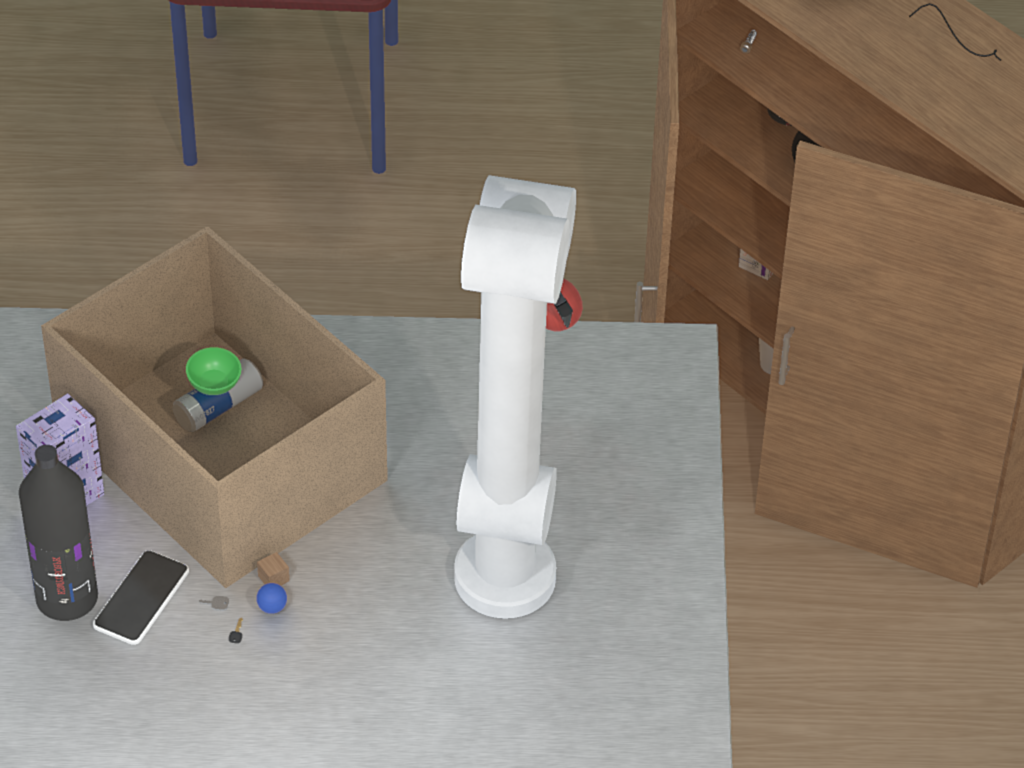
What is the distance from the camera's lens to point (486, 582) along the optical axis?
14.423 feet

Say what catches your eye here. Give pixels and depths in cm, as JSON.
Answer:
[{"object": "bowl", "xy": [213, 370], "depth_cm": 461.6}, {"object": "ball", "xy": [271, 598], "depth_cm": 436.7}]

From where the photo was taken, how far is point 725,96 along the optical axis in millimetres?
5645

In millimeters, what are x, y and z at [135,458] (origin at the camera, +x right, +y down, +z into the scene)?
(-532, 105, 4437)

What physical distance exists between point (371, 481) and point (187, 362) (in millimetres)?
326

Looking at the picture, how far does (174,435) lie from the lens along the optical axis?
181.44 inches

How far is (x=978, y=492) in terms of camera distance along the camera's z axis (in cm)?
544.3

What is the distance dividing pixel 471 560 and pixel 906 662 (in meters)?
1.348

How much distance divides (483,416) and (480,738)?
449 millimetres

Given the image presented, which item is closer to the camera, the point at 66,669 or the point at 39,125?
the point at 66,669

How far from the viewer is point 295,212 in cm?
622.8

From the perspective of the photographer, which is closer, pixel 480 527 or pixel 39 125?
pixel 480 527

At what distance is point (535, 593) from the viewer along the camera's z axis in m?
4.385

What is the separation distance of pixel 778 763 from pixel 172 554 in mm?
1365

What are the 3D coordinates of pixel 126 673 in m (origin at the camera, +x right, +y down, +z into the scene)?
(-0.531, 0.399, 4.325)

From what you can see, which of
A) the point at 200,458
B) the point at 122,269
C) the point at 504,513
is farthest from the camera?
the point at 122,269

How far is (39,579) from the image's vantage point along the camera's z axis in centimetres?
432.8

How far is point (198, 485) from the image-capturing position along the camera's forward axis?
4307 millimetres
